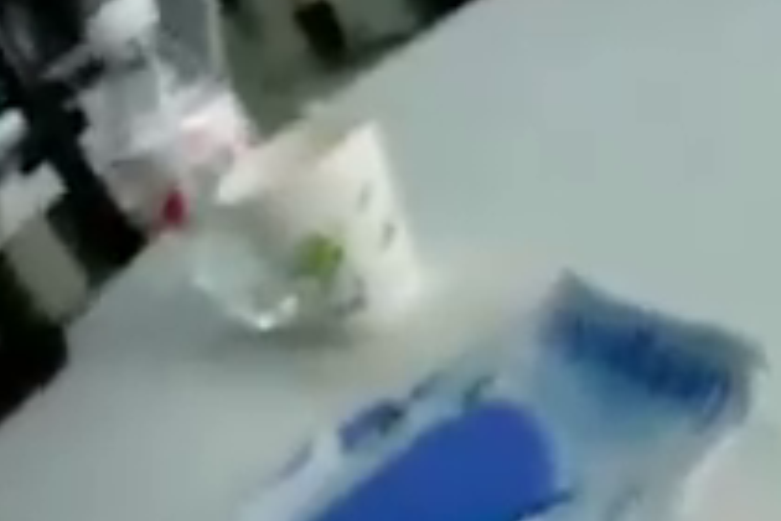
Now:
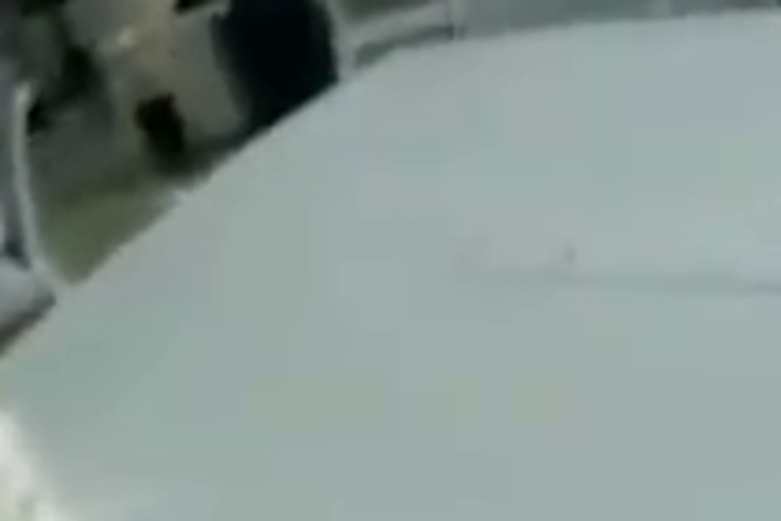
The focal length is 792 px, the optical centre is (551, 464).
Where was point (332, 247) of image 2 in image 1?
[658, 46]
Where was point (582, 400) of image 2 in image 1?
out of view
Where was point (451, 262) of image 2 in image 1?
out of view
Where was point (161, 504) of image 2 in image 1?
[542, 246]
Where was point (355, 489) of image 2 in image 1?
out of view
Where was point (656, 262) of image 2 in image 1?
out of view
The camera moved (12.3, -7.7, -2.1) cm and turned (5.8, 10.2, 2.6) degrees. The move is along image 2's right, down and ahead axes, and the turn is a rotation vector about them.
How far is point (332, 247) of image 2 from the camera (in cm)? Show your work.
Same point in image 1: (658, 46)
Lens distortion: too large to triangulate
Depth ~ 51.4 cm
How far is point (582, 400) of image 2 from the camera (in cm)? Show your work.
Same point in image 1: out of view, so can't triangulate
Depth ~ 33.4 cm
